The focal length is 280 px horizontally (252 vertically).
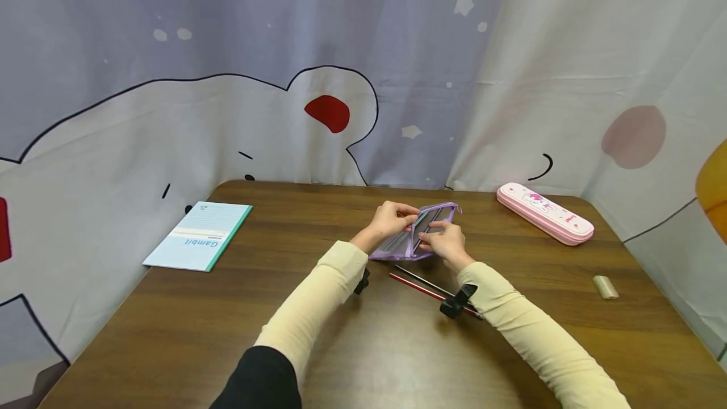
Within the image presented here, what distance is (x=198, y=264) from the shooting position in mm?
571

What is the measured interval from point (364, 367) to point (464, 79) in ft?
1.981

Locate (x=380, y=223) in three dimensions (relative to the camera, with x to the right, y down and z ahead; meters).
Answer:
(0.023, 0.033, 0.472)

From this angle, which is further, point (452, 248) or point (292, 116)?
point (292, 116)

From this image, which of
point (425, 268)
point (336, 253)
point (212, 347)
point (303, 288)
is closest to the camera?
point (303, 288)

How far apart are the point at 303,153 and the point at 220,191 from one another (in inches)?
10.57

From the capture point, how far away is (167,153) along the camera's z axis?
0.623 m

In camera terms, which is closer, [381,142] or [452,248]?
[452,248]

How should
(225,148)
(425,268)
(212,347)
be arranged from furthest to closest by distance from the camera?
(225,148) → (425,268) → (212,347)

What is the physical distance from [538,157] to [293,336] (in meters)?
0.698

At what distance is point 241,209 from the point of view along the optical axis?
0.705 metres

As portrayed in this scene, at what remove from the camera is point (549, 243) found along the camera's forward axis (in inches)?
24.88

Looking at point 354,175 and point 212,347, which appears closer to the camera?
point 212,347

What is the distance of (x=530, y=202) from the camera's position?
674mm

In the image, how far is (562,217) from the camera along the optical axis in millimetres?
632

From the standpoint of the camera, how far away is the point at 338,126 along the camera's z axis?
661 mm

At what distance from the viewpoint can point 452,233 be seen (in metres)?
0.502

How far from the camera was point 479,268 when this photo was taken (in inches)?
16.64

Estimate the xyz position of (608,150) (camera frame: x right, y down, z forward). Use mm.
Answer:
(578, -146, 667)

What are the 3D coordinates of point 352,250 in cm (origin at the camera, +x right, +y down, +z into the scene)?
(-2.3, 7.4, 41.6)

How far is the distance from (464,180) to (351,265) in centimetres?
48.2

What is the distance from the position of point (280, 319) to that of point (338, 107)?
0.492 meters

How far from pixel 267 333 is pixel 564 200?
0.822 m
